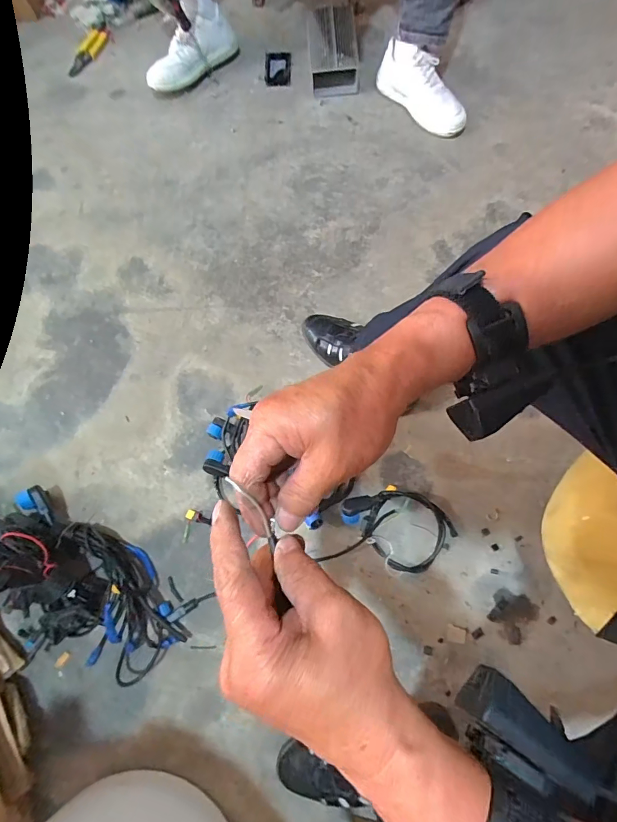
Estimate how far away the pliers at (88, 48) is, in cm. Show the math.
Opposite edges: (105, 26), (70, 77)
Physical span across the view ≈ 16.4 cm
Apparent span = sqrt((105 - 70)^2 + (77 - 26)^2) = 62 px
Focal length ≈ 410 px
Depth = focal length * physical span / apparent span = 410 * 16.4 / 62 = 108.5 cm
